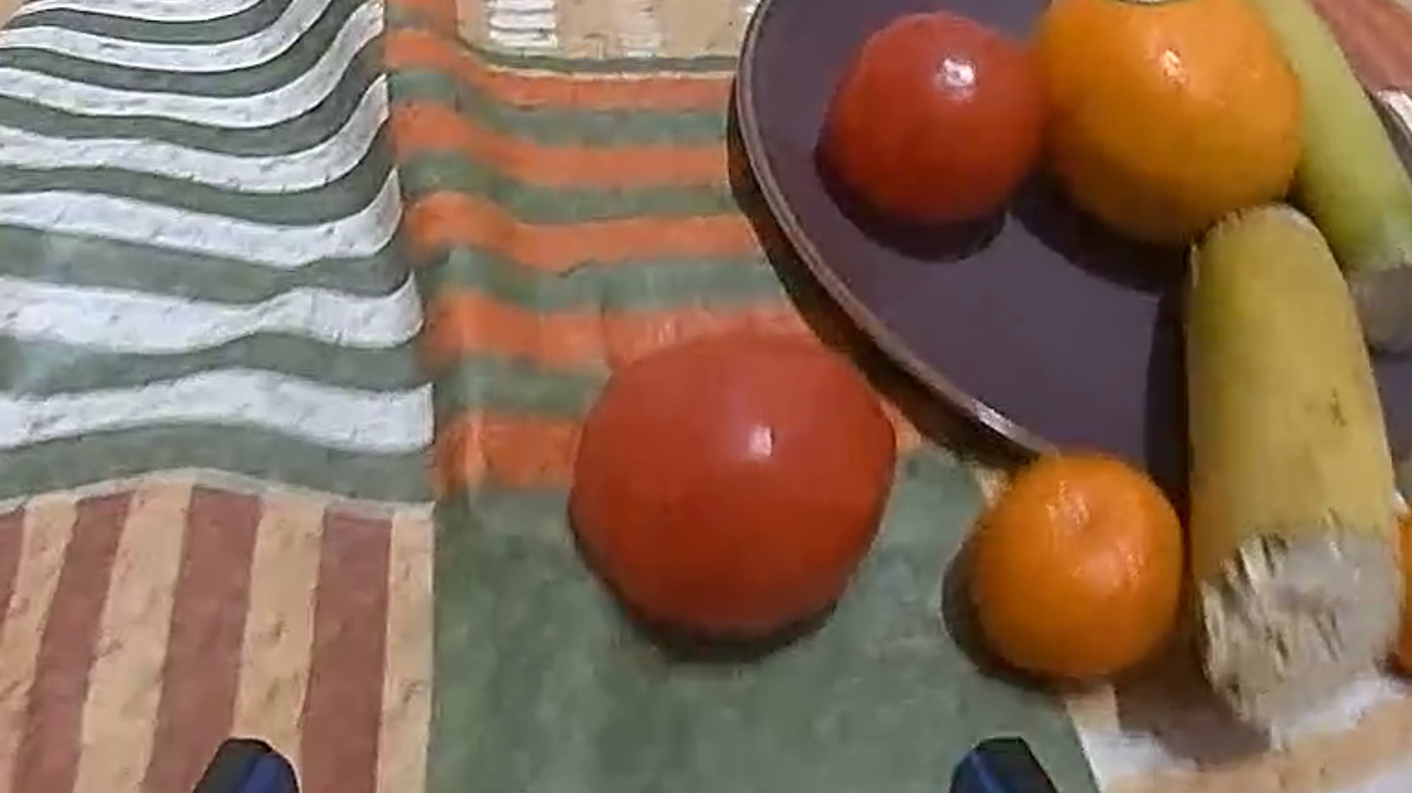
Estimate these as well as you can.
If the picture were rotated 270 degrees clockwise, would the yellow corn cob near (1289,457) appear above or below the loose tomato near (735,486)?
Answer: above
If this photo were rotated 90 degrees counterclockwise, would the green corn cob near (1342,127) end up below or above the loose tomato near (735,486)?
Answer: above
The yellow corn cob near (1289,457) sits toward which compass direction, east or west, if this photo was taken with the camera level and looking north?
Answer: east
Is the pixel column number of the dark plate near (1015,308) lower than that of the image's centre column?
Answer: no
